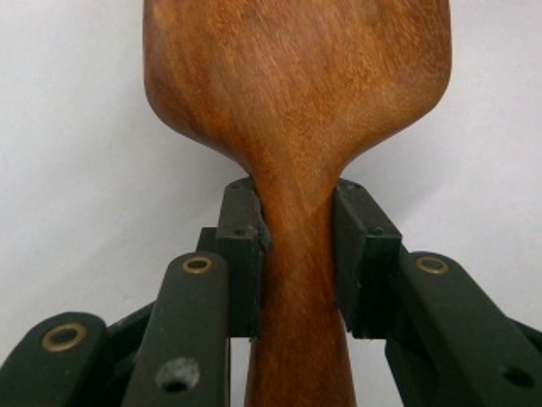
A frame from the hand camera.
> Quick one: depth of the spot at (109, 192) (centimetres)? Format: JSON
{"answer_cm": 15.6}
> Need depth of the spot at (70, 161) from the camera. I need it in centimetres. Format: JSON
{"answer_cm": 16.0}
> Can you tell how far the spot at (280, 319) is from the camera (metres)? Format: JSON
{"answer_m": 0.084}
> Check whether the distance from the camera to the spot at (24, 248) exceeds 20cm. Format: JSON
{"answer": false}
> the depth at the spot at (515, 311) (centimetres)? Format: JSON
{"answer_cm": 14.4}
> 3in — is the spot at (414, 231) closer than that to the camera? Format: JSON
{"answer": false}
